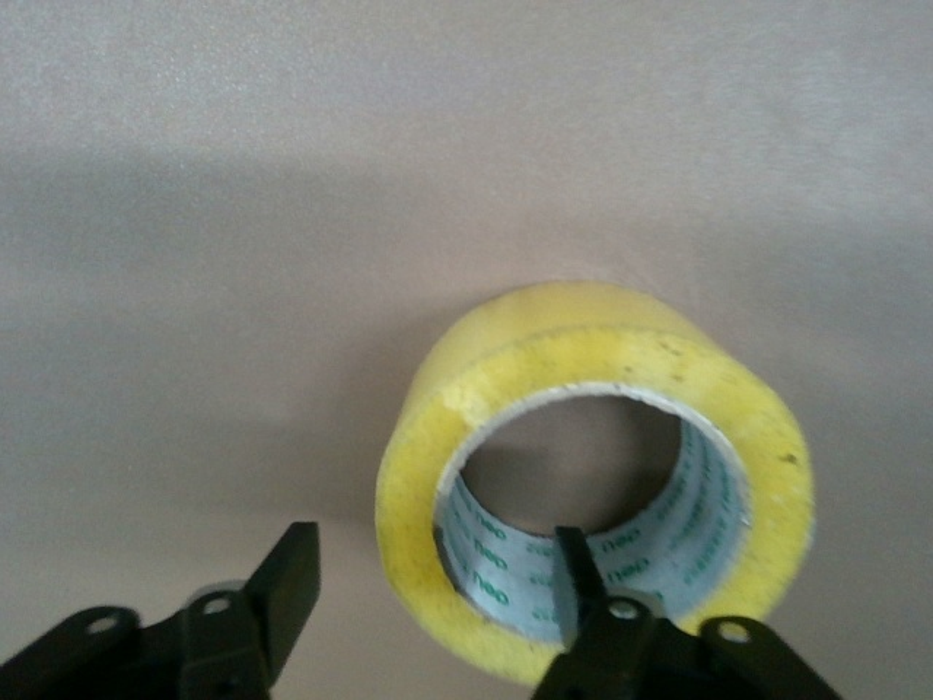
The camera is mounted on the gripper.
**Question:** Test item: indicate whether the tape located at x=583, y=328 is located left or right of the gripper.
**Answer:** right

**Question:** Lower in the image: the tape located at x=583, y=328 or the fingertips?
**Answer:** the fingertips

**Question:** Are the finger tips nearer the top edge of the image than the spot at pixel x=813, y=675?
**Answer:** yes

